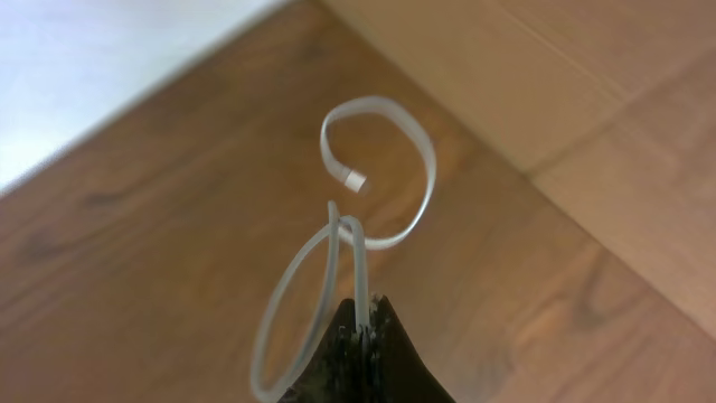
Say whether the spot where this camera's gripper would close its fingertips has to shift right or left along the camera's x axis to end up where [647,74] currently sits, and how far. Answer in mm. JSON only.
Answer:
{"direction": "right", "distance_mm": 230}

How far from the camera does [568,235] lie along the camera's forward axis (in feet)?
1.468

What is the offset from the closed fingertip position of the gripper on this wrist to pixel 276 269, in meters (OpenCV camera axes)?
(-0.087, 0.043, 0.312)

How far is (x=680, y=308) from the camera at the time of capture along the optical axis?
42.1 cm

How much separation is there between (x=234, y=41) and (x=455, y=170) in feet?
1.141

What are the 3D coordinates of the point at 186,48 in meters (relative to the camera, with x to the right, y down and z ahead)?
(-0.211, -0.190, 0.452)

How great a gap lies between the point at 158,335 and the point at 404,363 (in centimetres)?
39.7

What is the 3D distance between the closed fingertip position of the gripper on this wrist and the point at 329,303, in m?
0.317

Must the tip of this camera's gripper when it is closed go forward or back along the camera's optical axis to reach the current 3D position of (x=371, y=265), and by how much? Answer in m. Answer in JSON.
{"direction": "forward", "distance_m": 0.321}

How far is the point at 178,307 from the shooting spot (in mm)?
385

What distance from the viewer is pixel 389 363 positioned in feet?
0.200

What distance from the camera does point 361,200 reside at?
1.448ft

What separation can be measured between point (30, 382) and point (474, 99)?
21.93 inches

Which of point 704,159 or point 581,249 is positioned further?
point 581,249

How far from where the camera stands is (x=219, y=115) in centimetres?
46.1

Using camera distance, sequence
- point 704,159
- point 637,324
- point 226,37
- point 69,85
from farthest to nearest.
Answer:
point 226,37
point 637,324
point 69,85
point 704,159

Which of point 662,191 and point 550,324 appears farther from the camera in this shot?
point 550,324

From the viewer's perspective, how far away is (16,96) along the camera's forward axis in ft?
1.125

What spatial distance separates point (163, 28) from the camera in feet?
1.337

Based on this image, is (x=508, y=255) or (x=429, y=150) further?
(x=429, y=150)

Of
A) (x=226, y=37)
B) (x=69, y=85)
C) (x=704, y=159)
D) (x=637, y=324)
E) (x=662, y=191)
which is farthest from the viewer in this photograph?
(x=226, y=37)

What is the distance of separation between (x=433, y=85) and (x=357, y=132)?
11.9 cm

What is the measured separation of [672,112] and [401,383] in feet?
1.158

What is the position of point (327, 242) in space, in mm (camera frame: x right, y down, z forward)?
(-32, 49, 421)

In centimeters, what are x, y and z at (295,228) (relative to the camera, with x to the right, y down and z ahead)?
(-6.8, 3.4, 42.3)

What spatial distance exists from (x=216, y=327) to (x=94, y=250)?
162 millimetres

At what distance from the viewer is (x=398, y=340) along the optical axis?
6.9 cm
